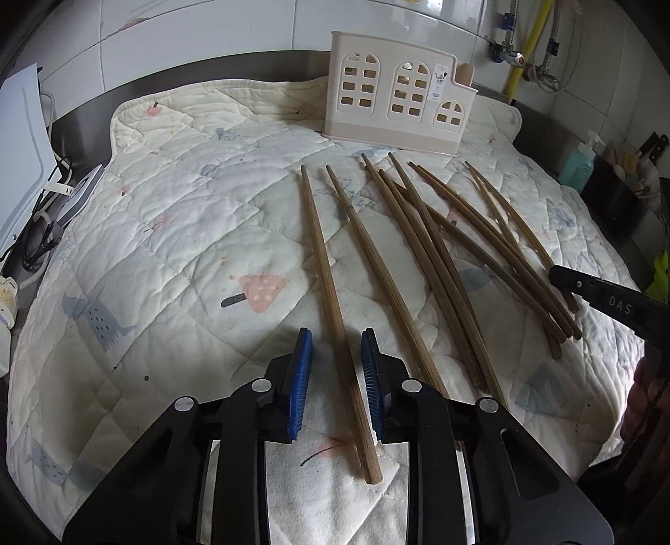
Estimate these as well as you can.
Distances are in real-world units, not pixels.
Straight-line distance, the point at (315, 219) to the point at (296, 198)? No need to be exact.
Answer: 0.03 m.
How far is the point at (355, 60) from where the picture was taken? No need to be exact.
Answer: 0.22 m.
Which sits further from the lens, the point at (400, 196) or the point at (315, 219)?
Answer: The point at (400, 196).
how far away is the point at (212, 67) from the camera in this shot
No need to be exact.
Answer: 0.25 m.
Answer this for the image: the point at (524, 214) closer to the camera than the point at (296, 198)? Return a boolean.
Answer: False
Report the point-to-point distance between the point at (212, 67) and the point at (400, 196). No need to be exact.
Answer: 0.33 m.
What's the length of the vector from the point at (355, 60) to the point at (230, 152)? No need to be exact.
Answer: 0.18 m.
